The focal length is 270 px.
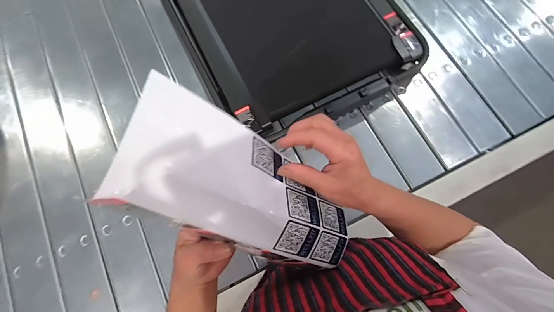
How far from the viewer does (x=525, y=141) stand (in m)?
0.657

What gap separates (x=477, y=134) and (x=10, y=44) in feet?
4.362

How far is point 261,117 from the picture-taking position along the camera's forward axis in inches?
24.46

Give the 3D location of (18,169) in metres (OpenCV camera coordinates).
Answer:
(-0.649, 0.034, 0.677)

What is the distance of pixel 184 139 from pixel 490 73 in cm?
87.8

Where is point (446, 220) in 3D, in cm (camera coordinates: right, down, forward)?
(21.1, 8.1, 33.7)

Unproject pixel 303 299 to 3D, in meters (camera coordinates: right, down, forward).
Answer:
(0.028, 0.147, 0.278)

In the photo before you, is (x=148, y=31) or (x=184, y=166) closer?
(x=184, y=166)

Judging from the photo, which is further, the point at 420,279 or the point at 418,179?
the point at 418,179

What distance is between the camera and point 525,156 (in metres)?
0.651

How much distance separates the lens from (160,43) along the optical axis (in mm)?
780

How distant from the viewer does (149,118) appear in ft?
0.627

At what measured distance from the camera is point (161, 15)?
80.8 centimetres

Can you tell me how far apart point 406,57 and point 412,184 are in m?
0.316

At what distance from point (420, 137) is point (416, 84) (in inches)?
6.29

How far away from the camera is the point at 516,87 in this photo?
716mm

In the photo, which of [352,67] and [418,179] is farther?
[352,67]

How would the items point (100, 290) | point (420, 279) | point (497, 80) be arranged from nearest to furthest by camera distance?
point (420, 279) < point (100, 290) < point (497, 80)

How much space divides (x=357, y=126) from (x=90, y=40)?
2.629ft

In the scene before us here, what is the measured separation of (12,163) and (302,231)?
2.645 ft

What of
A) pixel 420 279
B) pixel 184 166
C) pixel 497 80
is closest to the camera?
pixel 184 166

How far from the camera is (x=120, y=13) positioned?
821 mm

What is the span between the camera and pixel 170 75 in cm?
74.7
